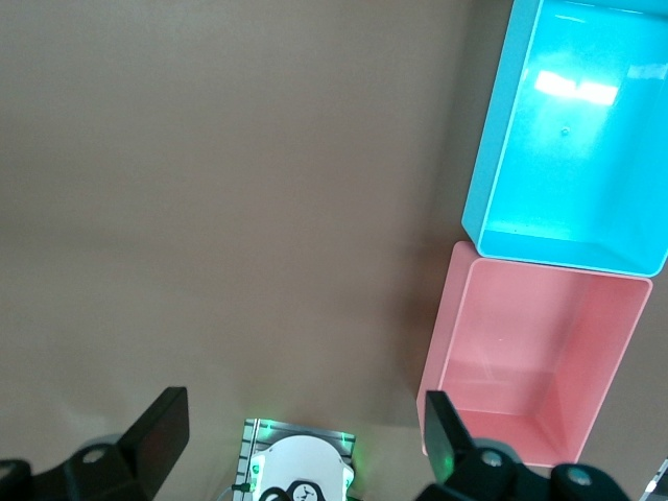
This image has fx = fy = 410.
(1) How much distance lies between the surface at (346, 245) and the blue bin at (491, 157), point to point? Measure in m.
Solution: 0.230 meters.
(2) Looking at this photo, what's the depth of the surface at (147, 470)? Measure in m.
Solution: 0.117 meters.
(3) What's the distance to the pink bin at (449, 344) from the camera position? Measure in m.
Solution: 0.541 meters.
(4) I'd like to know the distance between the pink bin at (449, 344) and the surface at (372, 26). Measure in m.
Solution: 0.422 meters.
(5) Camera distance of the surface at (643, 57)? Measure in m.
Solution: 0.518 meters.
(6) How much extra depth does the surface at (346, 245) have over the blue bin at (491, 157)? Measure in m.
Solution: 0.099 meters.
